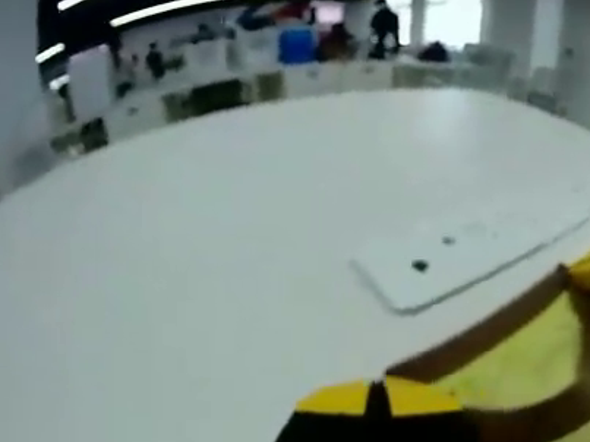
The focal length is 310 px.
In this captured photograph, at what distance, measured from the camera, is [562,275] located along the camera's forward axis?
0.137 meters

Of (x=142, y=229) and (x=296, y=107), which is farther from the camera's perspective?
(x=296, y=107)

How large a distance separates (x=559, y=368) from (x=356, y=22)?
25.148ft

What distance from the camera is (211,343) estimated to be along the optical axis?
0.149 meters

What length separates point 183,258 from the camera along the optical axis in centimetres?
21.5

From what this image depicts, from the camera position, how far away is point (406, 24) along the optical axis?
560.2 centimetres

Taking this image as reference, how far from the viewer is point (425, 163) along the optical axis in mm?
310

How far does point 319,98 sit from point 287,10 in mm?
6937

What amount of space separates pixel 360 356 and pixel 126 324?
0.466ft

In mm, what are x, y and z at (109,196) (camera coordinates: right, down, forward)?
(-239, -35, 343)

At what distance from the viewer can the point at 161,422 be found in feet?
0.369

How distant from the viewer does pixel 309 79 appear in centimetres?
188.4

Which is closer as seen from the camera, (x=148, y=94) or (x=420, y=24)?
(x=148, y=94)

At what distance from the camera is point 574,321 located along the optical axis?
104 millimetres

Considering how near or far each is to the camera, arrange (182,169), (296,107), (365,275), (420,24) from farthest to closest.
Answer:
(420,24), (296,107), (182,169), (365,275)

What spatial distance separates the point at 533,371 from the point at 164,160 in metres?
0.460

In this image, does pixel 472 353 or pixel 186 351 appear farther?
pixel 186 351

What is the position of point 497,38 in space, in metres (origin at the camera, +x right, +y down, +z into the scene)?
(2.459, -2.564, 2.995)

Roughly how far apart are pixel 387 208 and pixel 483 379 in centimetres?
16.1

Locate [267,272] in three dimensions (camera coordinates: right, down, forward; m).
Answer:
(-0.018, 0.031, 0.190)

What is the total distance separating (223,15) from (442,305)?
738.6cm

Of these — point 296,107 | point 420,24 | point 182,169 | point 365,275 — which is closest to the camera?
point 365,275

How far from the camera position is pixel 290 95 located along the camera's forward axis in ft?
6.269
